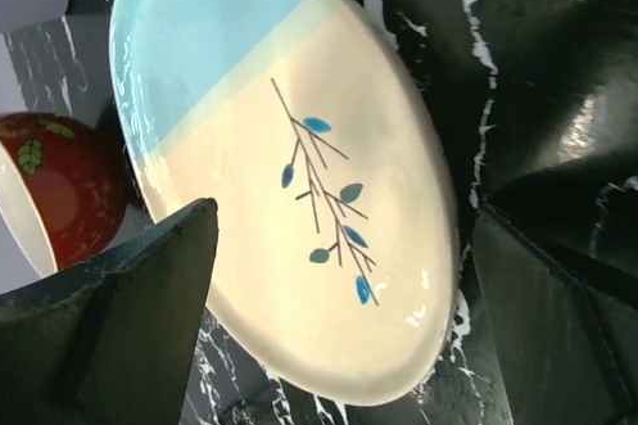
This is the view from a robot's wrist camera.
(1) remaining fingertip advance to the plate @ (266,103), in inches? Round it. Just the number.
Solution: 2
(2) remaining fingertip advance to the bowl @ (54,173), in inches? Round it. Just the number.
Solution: 4
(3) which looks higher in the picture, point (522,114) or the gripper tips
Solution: point (522,114)
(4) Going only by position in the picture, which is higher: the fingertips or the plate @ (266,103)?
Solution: the plate @ (266,103)
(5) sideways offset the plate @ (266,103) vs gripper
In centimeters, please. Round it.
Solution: 3 to the left
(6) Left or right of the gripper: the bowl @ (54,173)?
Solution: left
